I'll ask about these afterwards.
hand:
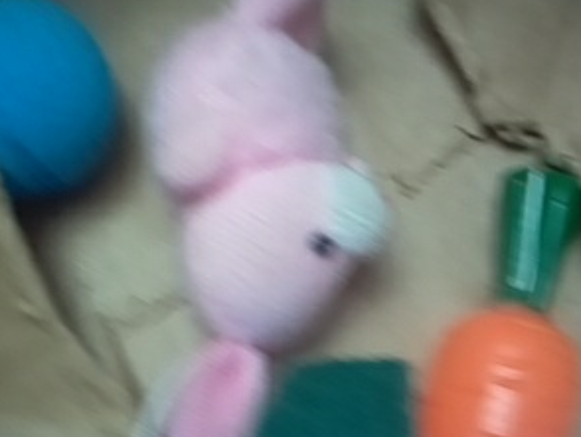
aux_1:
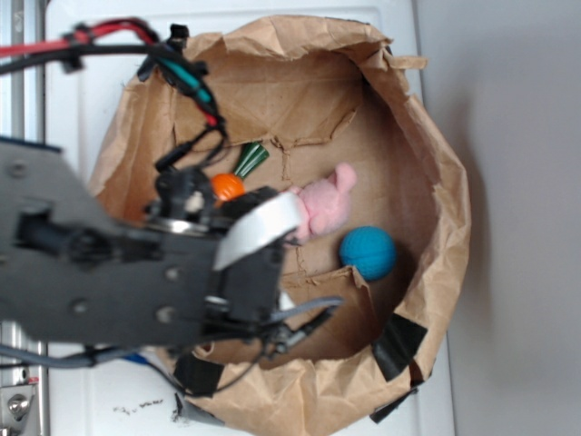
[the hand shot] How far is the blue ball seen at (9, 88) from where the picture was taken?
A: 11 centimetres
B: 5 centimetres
A
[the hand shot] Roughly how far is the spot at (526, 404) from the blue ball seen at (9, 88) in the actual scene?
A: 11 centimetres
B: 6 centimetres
A
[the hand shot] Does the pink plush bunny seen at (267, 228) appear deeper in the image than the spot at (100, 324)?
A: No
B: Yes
A
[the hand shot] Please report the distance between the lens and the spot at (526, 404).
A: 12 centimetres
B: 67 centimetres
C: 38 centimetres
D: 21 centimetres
A
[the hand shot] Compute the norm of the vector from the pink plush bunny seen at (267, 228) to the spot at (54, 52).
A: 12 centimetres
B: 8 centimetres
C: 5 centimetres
C
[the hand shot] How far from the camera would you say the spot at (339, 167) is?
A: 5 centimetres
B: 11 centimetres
B
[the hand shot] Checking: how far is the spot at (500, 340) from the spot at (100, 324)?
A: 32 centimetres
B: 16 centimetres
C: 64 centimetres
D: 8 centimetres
D
